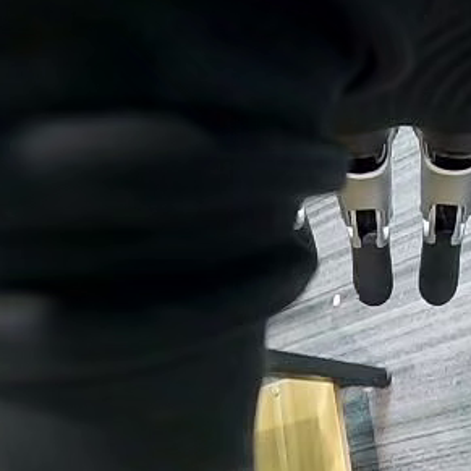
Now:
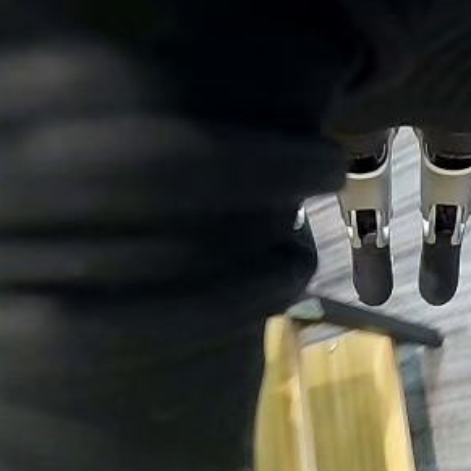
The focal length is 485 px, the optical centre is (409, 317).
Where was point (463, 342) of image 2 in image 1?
[410, 381]
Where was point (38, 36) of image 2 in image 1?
on the gripper
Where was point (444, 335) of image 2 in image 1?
[391, 375]
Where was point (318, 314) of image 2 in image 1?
hidden
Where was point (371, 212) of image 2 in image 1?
on the gripper
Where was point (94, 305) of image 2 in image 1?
on the gripper
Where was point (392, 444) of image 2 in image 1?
out of view
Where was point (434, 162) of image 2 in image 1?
on the gripper
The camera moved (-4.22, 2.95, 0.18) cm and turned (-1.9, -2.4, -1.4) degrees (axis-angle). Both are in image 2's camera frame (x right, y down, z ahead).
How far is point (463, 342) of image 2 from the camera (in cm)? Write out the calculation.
Same point in image 1: (410, 381)
Lens distortion: small
Corrected for the turn = (410, 381) rotated by (1.9, 2.4, 1.4) degrees = (429, 365)
Parallax in x = 429 - 463 = -34 px
Pixels from centre = 429 - 409 = 20 px
Depth = (focal length * move right - pixels from centre * move ahead) / parallax = (485 * (-4.22) - 20 * 0.18) / (-34) = (-2046.7 - 3.6) / (-34) = -2050.3 / (-34) = 60.3 cm
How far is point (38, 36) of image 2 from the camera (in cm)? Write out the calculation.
Same point in image 1: it moves with the camera, so can't triangulate
Estimated depth: about 3.0 cm
